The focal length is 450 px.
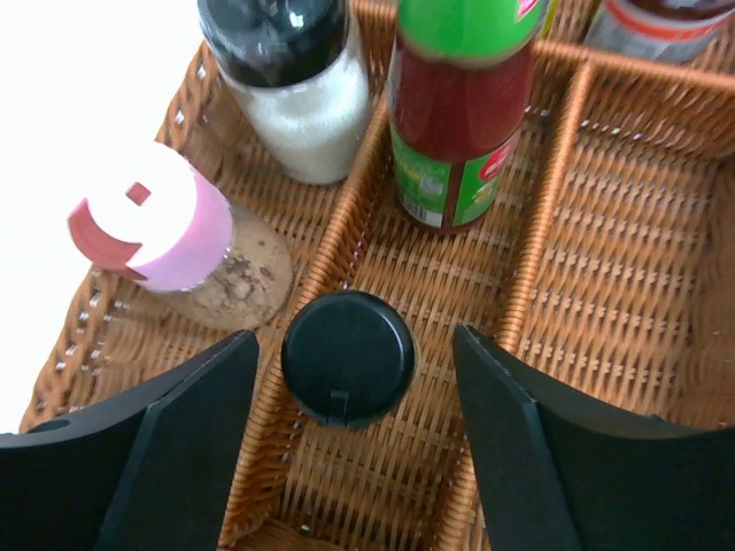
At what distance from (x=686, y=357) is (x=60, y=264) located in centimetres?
35.7

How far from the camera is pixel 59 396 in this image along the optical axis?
0.655 ft

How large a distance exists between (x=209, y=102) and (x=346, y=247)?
0.355 feet

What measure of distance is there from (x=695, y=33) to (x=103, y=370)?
314mm

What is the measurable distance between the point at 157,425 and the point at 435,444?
0.167m

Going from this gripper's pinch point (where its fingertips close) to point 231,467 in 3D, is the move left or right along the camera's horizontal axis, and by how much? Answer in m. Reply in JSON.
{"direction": "left", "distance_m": 0.032}

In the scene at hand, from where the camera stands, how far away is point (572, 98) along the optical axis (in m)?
0.205

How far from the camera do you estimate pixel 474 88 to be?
0.136 m

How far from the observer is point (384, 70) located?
10.13 inches

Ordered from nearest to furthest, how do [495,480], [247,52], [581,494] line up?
[581,494] < [495,480] < [247,52]

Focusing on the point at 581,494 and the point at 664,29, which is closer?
the point at 581,494

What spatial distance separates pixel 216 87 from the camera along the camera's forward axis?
0.773 feet

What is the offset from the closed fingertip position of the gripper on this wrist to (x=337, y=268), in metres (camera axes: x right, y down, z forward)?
(-0.010, -0.025, 0.063)

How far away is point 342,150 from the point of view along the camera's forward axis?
232mm

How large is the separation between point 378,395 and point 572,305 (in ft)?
0.475

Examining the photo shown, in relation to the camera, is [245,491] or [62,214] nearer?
[245,491]

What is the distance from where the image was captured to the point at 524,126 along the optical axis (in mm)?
257

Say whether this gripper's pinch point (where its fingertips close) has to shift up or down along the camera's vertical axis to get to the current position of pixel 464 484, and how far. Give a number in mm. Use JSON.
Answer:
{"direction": "down", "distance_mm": 58}

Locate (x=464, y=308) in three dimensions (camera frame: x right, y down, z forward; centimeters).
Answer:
(5.0, 1.5, 23.9)

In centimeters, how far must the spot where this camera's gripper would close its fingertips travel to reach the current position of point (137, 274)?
7.6

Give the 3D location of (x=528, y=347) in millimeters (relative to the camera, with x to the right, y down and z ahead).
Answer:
(81, 34, 228)

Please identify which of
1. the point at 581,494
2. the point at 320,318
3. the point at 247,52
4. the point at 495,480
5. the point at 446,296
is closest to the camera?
the point at 581,494

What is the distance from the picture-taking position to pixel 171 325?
0.816 ft

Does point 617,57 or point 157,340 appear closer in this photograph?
point 617,57

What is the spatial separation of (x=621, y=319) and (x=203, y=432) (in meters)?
0.206

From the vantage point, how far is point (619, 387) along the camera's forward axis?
0.219 m

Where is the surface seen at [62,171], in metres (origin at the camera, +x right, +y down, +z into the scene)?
(-0.205, -0.072, 0.299)
